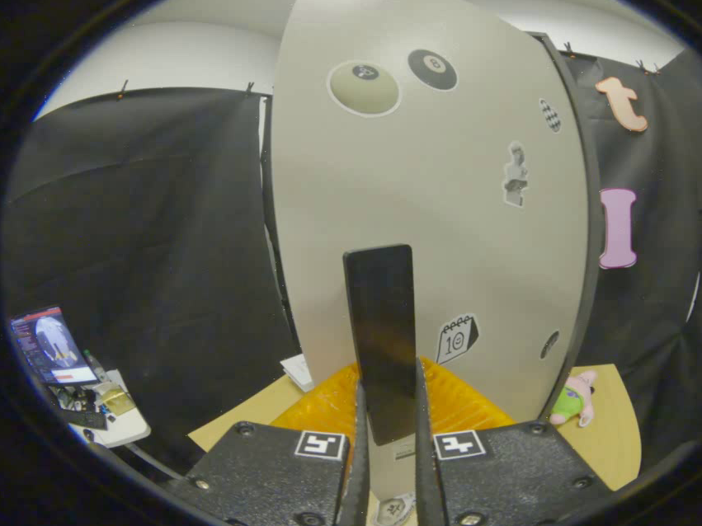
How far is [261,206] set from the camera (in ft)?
3.412

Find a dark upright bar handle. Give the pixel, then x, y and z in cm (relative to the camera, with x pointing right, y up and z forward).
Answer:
(380,328), at (1.2, -3.3, 11.2)

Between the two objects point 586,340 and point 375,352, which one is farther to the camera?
point 586,340

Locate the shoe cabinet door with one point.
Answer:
(430, 204)

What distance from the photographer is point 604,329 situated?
0.571 m

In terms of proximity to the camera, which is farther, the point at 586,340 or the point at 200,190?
the point at 200,190

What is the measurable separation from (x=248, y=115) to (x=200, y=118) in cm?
22.5

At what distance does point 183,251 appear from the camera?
2.890 feet

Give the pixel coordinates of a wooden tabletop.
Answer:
(615, 443)

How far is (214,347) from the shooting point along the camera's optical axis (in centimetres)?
97.4

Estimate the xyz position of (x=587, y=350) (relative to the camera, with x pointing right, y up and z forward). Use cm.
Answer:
(84.9, -39.1, 62.4)

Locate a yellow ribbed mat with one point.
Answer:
[467,406]

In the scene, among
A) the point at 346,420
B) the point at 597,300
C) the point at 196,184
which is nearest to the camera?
the point at 346,420

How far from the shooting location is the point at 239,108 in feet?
2.866

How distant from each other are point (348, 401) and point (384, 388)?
25mm

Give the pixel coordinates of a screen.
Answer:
(49, 346)

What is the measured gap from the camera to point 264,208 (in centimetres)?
107.5

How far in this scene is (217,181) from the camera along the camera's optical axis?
90.8cm

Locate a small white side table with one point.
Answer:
(116,427)

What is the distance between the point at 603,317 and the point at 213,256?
1.469 metres

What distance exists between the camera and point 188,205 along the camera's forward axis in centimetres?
86.5

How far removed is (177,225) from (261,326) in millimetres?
594

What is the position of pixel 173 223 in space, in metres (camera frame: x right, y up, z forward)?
(-0.693, 0.162, 0.841)
